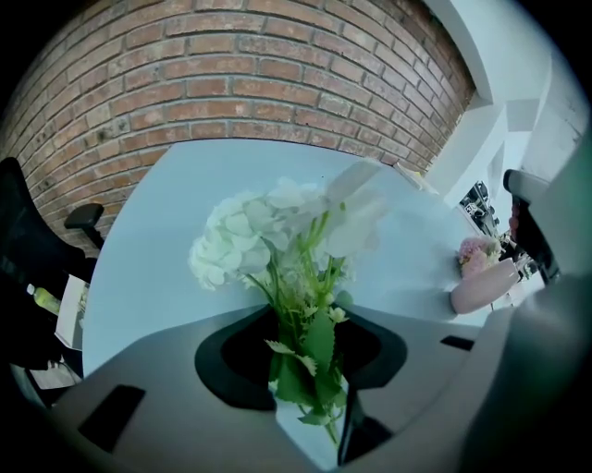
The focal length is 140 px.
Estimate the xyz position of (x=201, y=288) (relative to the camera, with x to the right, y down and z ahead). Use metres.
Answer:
(-0.094, 0.053, 0.115)

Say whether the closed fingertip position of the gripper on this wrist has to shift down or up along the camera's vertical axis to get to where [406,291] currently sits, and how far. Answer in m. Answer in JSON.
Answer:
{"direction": "down", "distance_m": 0.027}

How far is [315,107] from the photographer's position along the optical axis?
0.327 m

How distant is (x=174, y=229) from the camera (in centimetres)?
14.2

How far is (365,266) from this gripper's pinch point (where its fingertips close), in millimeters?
101

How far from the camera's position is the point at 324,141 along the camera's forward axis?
42.4cm

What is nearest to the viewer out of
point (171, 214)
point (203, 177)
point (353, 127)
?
point (171, 214)

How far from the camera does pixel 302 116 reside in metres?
0.343

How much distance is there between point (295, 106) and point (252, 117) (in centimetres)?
12.6

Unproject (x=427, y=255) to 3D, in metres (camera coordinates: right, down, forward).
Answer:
(0.261, 0.042, 0.221)

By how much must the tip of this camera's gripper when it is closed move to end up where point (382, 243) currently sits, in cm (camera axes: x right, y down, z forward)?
(12.7, -3.9, 9.5)

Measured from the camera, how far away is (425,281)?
180 millimetres

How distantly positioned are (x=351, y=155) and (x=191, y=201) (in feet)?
1.755

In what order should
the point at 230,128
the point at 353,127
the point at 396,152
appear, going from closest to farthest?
the point at 230,128 → the point at 353,127 → the point at 396,152

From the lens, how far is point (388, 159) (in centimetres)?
53.9

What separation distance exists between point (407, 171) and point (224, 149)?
0.766 m

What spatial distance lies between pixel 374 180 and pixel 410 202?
0.430ft

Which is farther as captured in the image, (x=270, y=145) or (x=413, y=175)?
(x=413, y=175)

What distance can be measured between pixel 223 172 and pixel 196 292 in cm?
21.4

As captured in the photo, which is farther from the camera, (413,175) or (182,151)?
(413,175)

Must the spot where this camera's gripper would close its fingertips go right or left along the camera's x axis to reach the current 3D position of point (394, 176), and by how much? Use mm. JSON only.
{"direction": "right", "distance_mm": 373}

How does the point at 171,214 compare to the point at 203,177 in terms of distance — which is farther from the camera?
the point at 203,177

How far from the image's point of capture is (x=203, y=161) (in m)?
0.245

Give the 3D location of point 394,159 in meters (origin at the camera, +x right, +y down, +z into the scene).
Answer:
(0.461, -0.361, 0.545)

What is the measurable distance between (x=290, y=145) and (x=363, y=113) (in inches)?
11.17

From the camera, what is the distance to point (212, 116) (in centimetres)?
27.2

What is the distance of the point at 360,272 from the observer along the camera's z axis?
162 millimetres
